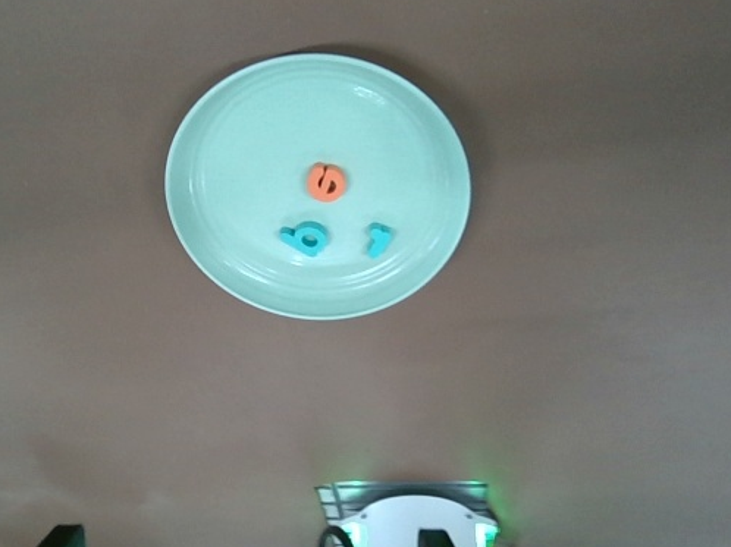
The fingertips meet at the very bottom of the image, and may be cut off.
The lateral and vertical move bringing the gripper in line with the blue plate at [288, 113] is 0.9cm right and 17.4cm up.
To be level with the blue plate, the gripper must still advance 20.8cm.
